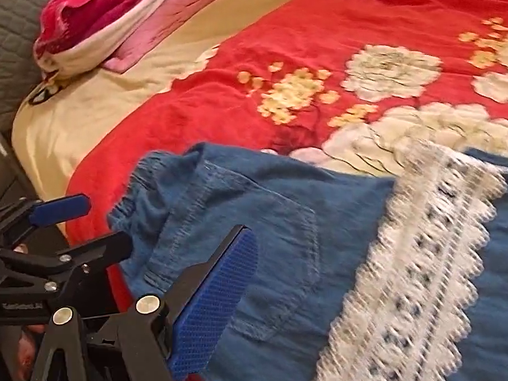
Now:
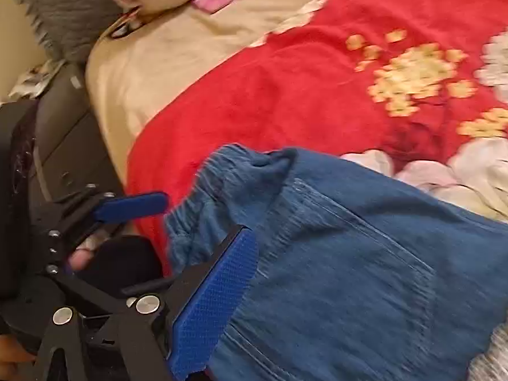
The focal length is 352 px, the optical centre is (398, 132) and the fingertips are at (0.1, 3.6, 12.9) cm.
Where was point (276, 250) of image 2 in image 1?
[195, 213]
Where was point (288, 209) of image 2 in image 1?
[201, 180]
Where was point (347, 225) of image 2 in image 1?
[245, 188]
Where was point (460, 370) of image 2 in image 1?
[348, 281]
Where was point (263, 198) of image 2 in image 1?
[182, 179]
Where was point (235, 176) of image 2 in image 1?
[160, 164]
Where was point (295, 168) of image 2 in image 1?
[204, 154]
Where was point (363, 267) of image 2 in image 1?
[261, 216]
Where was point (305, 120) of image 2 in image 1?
[209, 136]
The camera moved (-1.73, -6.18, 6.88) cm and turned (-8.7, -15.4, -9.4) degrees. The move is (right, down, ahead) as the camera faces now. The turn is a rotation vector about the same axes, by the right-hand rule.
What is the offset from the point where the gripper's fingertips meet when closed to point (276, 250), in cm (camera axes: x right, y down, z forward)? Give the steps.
Match in image 1: (195, 213)
Lens distortion: large, but it mostly cancels out here
Corrected for the turn = (195, 213) rotated by (8.7, 15.4, 9.4) degrees = (304, 130)
Parallax in y = 130 - 250 = -120 px
Pixels from centre = 130 - 132 = -2 px
Depth = (focal length * move down - pixels from centre * move ahead) / parallax = (352 * (-6.18) - (-2) * 6.88) / (-120) = (-2175.36 - (-13.76)) / (-120) = -2161.6 / (-120) = 18.0 cm
Right of the camera ≈ -6.8 cm
Down from the camera ≈ 6.6 cm
From the fingertips = (right, down, depth) - fingertips = (-6.8, 6.6, 18.0) - (0.1, 3.6, 12.9) = (-6.9, 3.0, 5.1) cm
Is that point where the fingertips would close? no
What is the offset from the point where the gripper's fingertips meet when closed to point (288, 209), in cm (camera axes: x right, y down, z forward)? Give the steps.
Match in image 1: (201, 180)
Lens distortion: large, but it mostly cancels out here
Corrected for the turn = (201, 180) rotated by (8.7, 15.4, 9.4) degrees = (311, 102)
Parallax in y = 102 - 209 = -107 px
Pixels from centre = 102 - 132 = -30 px
Depth = (focal length * move down - pixels from centre * move ahead) / parallax = (352 * (-6.18) - (-30) * 6.88) / (-107) = (-2175.36 - (-206.4)) / (-107) = -1968.96 / (-107) = 18.4 cm
Right of the camera ≈ -6.1 cm
Down from the camera ≈ 4.2 cm
From the fingertips = (right, down, depth) - fingertips = (-6.1, 4.2, 18.4) - (0.1, 3.6, 12.9) = (-6.2, 0.6, 5.5) cm
Is that point where the fingertips would close? no
